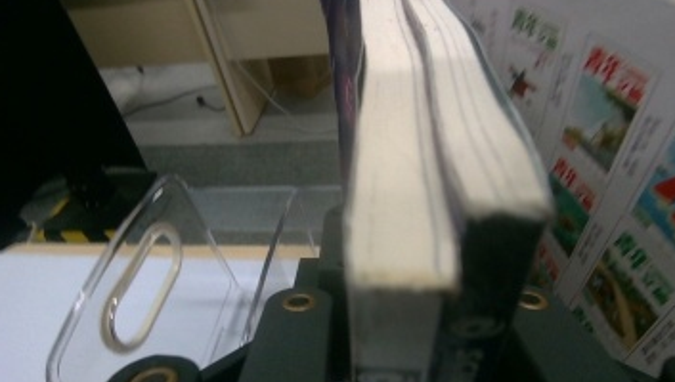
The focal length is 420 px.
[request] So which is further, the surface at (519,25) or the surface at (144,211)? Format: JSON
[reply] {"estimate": "surface at (144,211)"}
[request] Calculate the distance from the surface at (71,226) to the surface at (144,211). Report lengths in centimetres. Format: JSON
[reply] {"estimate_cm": 144.2}
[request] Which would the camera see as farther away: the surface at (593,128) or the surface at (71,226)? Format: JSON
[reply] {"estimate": "surface at (71,226)"}
